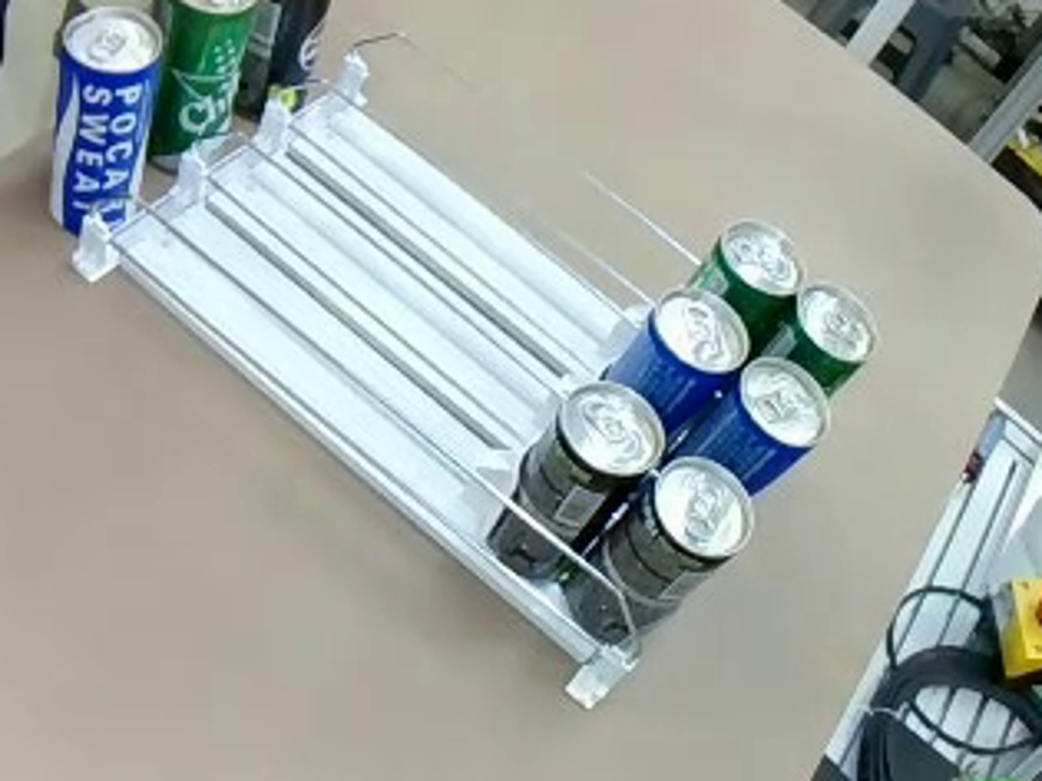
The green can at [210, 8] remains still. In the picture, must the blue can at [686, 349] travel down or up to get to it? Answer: Up
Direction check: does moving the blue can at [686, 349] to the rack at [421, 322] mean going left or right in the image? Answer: Left
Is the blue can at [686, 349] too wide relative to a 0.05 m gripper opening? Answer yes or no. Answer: Yes
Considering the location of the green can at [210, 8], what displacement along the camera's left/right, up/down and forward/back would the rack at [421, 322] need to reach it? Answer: Left: 0.109 m; up: 0.161 m; back: 0.103 m
